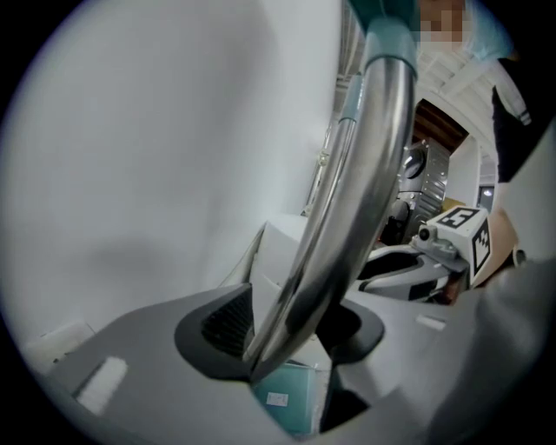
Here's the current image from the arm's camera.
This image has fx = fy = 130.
### Next: the spot at [205, 127] or the spot at [283, 201], which is closer to the camera?
the spot at [205, 127]

### Depth difference? the spot at [302, 175] vs. the spot at [221, 124].
74.1 cm

### Please report the distance between the lens and the spot at [298, 112].
34.9 cm

### Could you estimate how far the spot at [165, 224] is from the camera?
10.2 cm

### Quick one: depth of the spot at [256, 290]?
32.2 cm

